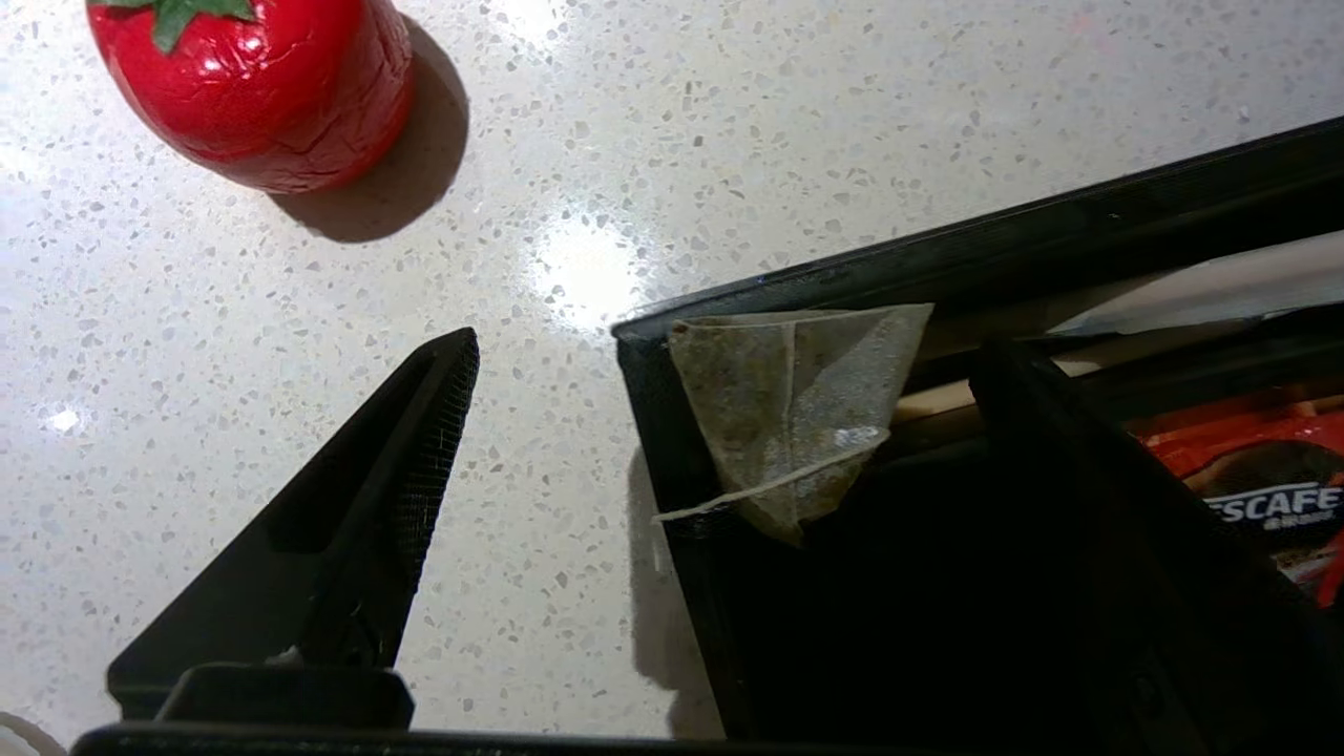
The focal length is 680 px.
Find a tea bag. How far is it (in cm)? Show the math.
Position in the image: (792, 415)
Edges: (800, 311), (811, 519)
Apparent size = √((811 - 800)² + (519 - 311)²) = 208 px
Real size ≈ 3.6 cm
Distance from the camera = focal length · real size / apparent size = 680 · 3.6 / 208 = 11.8 cm
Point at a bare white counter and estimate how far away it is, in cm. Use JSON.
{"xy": [263, 347], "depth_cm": 22.5}
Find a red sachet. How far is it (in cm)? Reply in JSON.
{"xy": [1259, 473], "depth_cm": 14.5}
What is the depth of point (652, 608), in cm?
21.0
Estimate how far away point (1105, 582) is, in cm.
8.1
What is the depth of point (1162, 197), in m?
0.123
